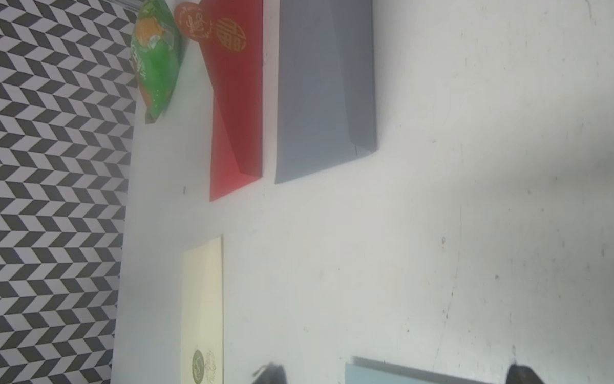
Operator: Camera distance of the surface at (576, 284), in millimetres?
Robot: About 100 millimetres from the camera.
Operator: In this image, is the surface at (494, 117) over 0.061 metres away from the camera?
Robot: yep
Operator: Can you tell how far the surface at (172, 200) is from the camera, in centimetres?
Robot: It's 48 centimetres away.
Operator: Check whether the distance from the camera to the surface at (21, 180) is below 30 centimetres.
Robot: nope
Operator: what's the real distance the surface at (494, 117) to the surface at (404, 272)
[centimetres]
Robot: Straight line: 8 centimetres.
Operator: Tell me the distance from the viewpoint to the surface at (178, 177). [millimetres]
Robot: That's 471 millimetres.
